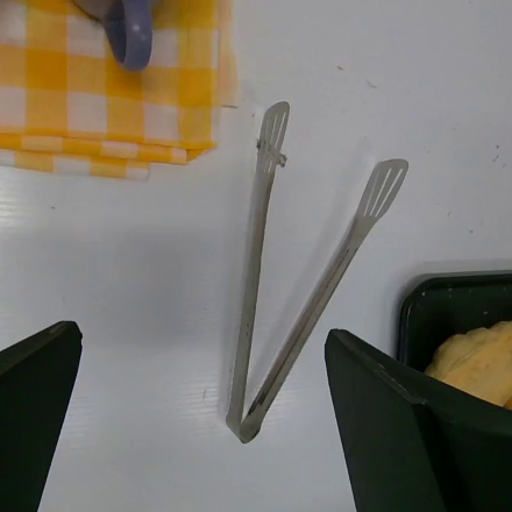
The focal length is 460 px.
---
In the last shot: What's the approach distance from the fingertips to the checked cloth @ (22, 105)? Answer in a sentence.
Along the tool axis, the checked cloth @ (22, 105) sits beyond the tool tip by 7.3 in.

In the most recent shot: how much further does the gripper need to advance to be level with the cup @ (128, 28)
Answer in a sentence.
The approach depth from the fingertips to the cup @ (128, 28) is about 6.6 in.

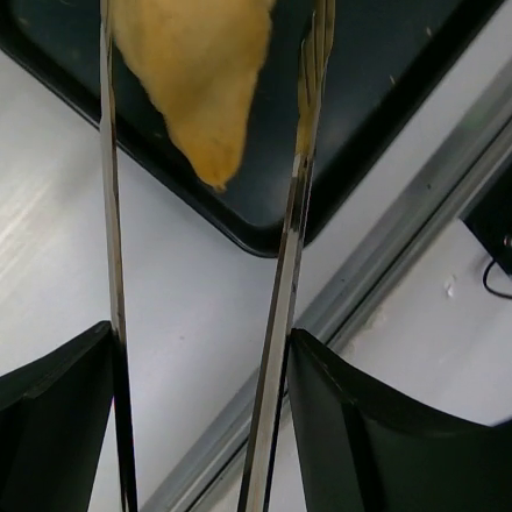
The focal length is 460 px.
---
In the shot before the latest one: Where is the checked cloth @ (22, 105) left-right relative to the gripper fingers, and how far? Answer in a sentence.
The arm's lateral step to align the jaws with the checked cloth @ (22, 105) is 4.7 in left.

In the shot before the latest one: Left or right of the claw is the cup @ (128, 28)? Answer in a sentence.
To line up with the cup @ (128, 28), the gripper must shift left.

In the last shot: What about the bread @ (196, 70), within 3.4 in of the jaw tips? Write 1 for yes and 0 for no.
0

